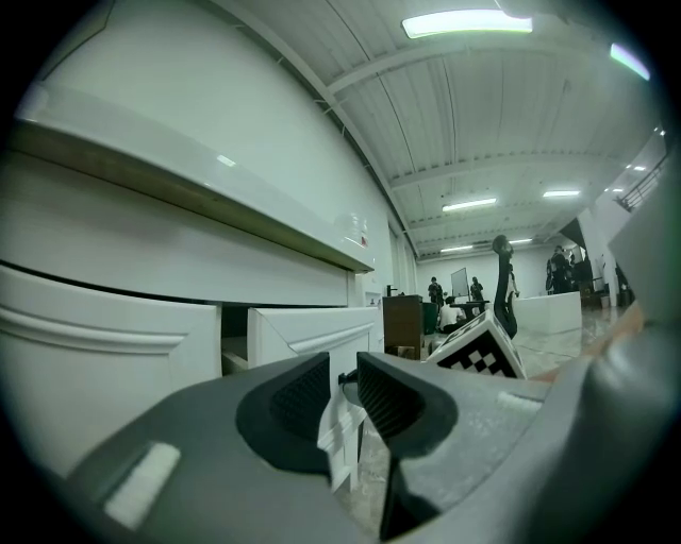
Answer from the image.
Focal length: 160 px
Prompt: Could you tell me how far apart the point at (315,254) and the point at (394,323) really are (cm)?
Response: 177.2cm

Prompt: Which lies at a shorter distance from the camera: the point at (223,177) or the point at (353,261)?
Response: The point at (223,177)

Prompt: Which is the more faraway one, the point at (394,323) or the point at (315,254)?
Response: The point at (394,323)

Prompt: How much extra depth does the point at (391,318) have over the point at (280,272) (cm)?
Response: 158.4cm

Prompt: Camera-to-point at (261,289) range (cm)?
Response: 21.6cm

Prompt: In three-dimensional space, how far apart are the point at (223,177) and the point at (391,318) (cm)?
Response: 196.1cm

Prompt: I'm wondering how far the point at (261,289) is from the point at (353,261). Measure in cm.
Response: 23.0cm

